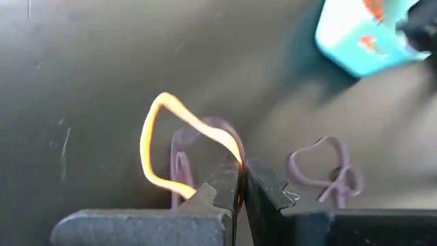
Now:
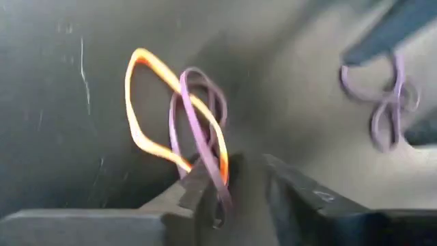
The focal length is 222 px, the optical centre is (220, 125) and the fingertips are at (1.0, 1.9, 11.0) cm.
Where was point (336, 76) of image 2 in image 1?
[285, 162]
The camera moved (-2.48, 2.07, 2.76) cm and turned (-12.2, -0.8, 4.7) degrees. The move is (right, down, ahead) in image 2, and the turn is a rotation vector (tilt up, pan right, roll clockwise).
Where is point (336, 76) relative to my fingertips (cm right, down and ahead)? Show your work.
Same point in image 1: (285, 162)
Lens distortion: small
With the camera's turn undone = (285, 162) rotated by (12.2, 0.8, -4.7) degrees = (289, 109)
Disparity in x = 289 - 336 = -47 px
Pixels from centre = 289 - 220 = 69 px
Depth = (focal length * move right - pixels from centre * move ahead) / disparity = (222 * (-2.48) - 69 * 2.76) / (-47) = (-550.56 - 190.44) / (-47) = -741 / (-47) = 15.8 cm
Right of the camera = (x - centre x) * depth / focal length = (336 - 220) * 15.8 / 222 = 8.3 cm
Down from the camera = (y - centre y) * depth / focal length = (76 - 125) * 15.8 / 222 = -3.5 cm
From the fingertips = (right, down, depth) - fingertips = (8.3, -3.5, 15.8) - (1.0, 1.9, 11.0) = (7.3, -5.4, 4.8) cm
Is that point where the fingertips would close? no
